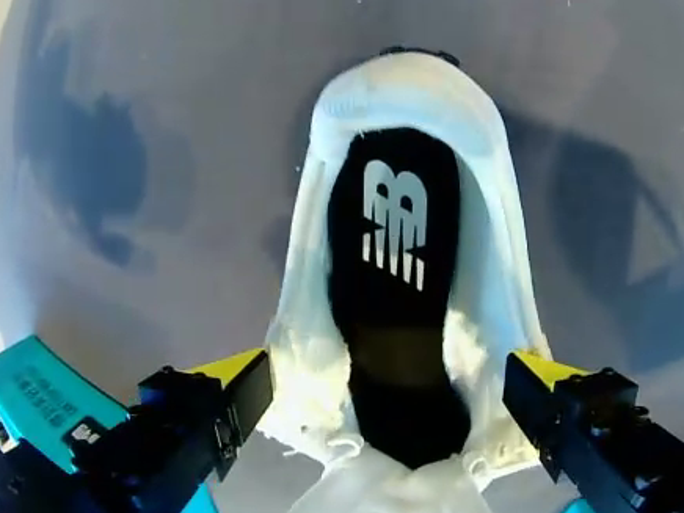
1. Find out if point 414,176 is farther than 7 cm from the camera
yes
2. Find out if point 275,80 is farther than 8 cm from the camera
yes
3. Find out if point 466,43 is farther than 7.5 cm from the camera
yes
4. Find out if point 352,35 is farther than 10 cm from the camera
yes
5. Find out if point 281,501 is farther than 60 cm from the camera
no
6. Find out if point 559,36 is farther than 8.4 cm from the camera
yes
